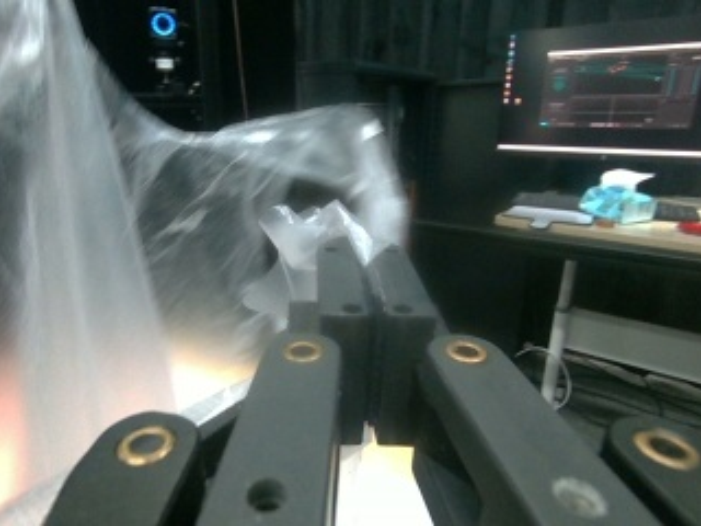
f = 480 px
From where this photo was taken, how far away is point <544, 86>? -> Approximately 142.1 cm.
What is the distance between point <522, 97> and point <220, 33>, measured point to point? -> Approximately 92.5 cm.
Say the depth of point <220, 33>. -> Approximately 139.7 cm.
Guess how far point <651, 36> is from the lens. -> Approximately 126.6 cm.
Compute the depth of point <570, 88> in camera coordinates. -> Approximately 139.0 cm.
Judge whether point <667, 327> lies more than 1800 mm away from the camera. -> No.
